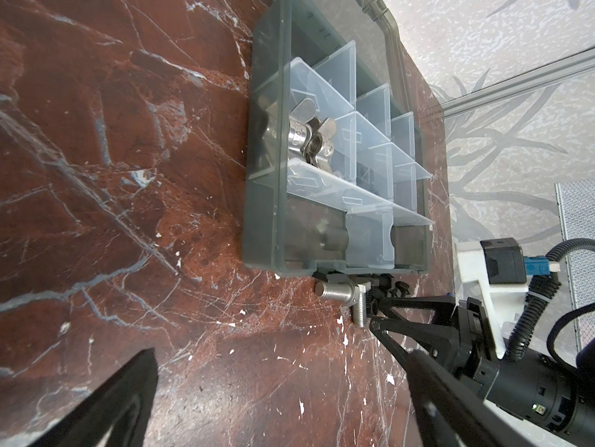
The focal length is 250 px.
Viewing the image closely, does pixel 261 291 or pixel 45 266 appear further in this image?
pixel 261 291

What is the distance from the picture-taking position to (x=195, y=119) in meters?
0.17

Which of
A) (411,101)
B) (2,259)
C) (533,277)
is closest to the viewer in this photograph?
(2,259)

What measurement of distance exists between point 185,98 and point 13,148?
93mm

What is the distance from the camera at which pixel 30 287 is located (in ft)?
0.35

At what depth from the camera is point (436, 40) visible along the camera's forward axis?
54.8 cm

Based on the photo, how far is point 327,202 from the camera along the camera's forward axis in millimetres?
256

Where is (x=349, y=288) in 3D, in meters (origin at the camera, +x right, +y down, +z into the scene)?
(0.053, 0.063, 0.265)

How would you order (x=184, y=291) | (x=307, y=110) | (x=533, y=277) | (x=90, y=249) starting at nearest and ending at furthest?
(x=90, y=249), (x=184, y=291), (x=307, y=110), (x=533, y=277)

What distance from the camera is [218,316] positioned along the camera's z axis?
17.2cm

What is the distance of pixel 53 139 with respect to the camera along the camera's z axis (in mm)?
115

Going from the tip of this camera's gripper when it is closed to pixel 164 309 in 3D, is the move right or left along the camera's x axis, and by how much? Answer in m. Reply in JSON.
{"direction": "left", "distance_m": 0.074}

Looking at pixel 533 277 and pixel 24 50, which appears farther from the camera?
pixel 533 277

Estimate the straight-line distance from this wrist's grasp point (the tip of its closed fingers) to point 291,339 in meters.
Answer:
0.14

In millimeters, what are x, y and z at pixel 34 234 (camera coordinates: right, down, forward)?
(-120, 5, 107)

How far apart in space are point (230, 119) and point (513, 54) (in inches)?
28.77

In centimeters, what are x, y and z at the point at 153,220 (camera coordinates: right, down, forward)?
(-8.6, -0.2, 14.5)

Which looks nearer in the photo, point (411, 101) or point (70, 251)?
point (70, 251)

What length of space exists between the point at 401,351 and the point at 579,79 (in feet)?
2.50

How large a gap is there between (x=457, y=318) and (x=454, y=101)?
68.7cm

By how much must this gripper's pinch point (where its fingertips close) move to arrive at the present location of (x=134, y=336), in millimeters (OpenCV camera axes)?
(-84, 8, 40)

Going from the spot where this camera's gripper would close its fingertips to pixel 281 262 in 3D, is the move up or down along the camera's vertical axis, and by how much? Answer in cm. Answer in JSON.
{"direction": "up", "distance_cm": 2.8}

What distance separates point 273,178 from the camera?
164 millimetres

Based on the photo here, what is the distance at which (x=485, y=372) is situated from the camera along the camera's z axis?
0.701 ft

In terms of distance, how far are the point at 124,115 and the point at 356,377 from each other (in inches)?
12.60

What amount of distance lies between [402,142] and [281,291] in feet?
0.80

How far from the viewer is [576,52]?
0.59 metres
